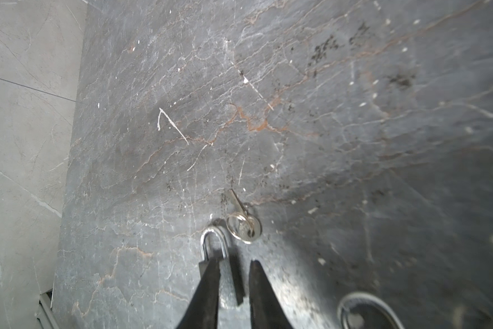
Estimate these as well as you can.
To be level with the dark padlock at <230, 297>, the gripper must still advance 1.7 cm.
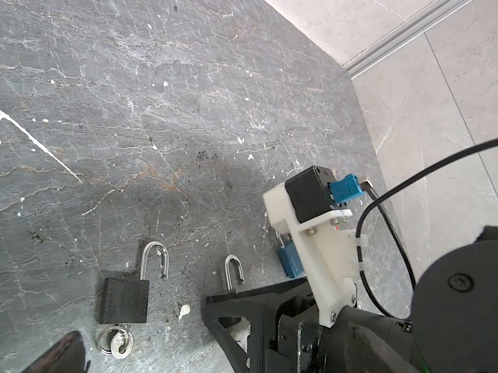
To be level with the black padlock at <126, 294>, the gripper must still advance 8.2 cm.
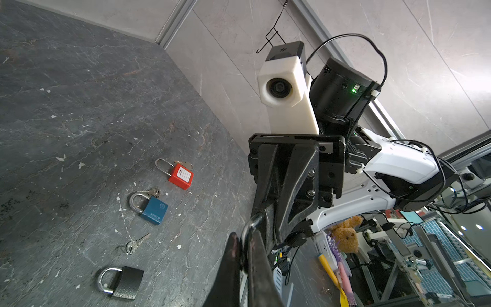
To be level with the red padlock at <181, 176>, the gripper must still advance 25.3 cm.
